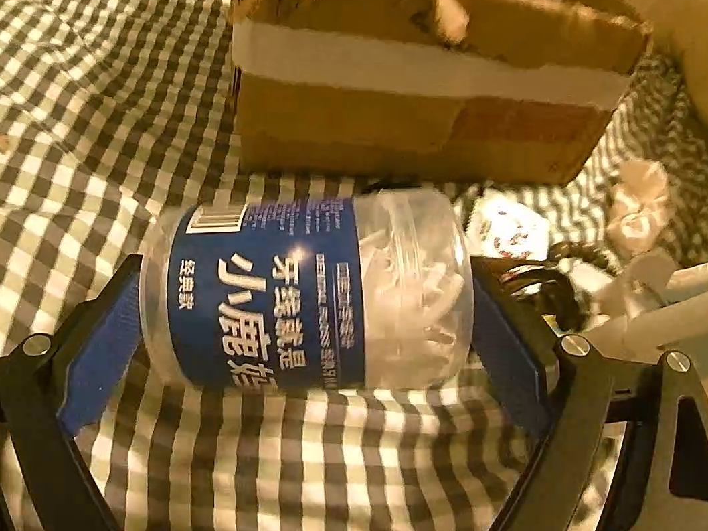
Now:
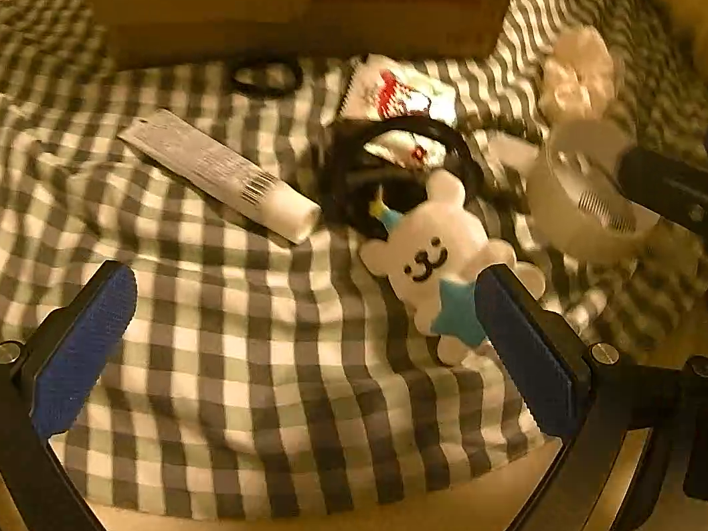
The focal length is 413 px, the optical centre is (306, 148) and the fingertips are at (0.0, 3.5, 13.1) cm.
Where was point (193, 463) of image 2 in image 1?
out of view
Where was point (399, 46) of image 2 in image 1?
[505, 175]
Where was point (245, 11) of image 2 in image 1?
[393, 139]
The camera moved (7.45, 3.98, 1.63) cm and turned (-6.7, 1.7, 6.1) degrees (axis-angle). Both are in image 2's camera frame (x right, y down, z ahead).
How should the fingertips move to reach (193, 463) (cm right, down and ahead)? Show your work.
Match in image 1: out of view, so can't triangulate
Estimated depth ≈ 11.2 cm
Right of the camera ≈ -4.1 cm
Down from the camera ≈ 11.3 cm
From the fingertips = (right, down, depth) - fingertips = (-4.1, 11.3, 11.2) - (0.0, 3.5, 13.1) = (-4.1, 7.8, -1.9) cm
Would closing now pinch that exact spot? no
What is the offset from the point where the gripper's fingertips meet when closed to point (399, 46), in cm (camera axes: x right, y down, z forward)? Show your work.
Match in image 1: (505, 175)
Lens distortion: too large to triangulate
Estimated depth ≈ 26.3 cm
Right of the camera ≈ 6.2 cm
Down from the camera ≈ -6.8 cm
From the fingertips = (right, down, depth) - fingertips = (6.2, -6.8, 26.3) - (0.0, 3.5, 13.1) = (6.2, -10.3, 13.2) cm
Would closing now pinch that exact spot? no
